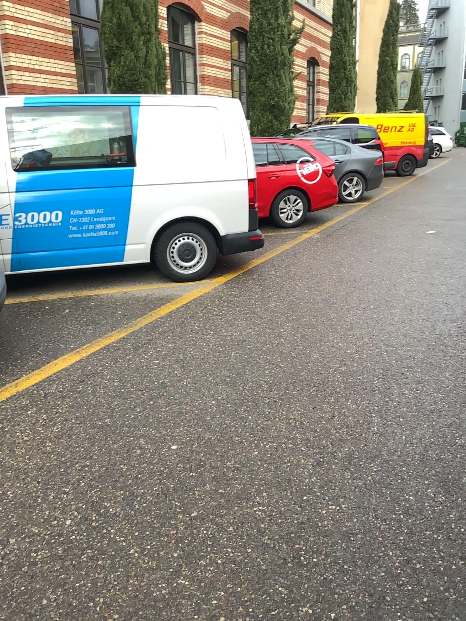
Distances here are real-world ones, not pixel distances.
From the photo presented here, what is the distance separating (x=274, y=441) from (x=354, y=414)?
1.75ft

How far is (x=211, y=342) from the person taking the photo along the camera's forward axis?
3.95 metres

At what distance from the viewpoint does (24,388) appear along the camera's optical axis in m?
3.29

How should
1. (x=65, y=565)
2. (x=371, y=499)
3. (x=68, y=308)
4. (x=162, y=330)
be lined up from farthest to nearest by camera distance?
(x=68, y=308)
(x=162, y=330)
(x=371, y=499)
(x=65, y=565)

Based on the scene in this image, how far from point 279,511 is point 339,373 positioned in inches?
55.2

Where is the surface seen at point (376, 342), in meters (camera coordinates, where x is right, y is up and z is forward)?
(1.09, -0.29, 3.89)

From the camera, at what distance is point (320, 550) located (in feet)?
6.47

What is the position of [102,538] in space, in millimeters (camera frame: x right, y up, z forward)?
(-516, -933, 2051)

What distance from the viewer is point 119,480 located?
7.85 ft

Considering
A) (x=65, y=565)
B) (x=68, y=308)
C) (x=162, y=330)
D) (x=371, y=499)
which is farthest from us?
(x=68, y=308)

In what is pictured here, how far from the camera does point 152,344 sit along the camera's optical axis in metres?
3.93

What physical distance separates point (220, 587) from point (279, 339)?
7.58 ft

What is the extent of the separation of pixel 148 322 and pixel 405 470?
2.55 meters

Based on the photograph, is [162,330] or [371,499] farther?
[162,330]

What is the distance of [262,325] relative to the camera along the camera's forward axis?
428cm

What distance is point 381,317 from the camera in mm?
4344

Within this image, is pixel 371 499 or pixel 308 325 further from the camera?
pixel 308 325

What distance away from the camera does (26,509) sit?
87.7 inches

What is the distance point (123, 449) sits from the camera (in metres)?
2.64

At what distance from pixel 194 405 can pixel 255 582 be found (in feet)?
4.27

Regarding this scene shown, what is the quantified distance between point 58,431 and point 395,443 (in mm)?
1783

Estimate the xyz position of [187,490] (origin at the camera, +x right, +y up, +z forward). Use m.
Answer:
(-0.20, -0.83, 2.31)

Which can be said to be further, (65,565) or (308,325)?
(308,325)
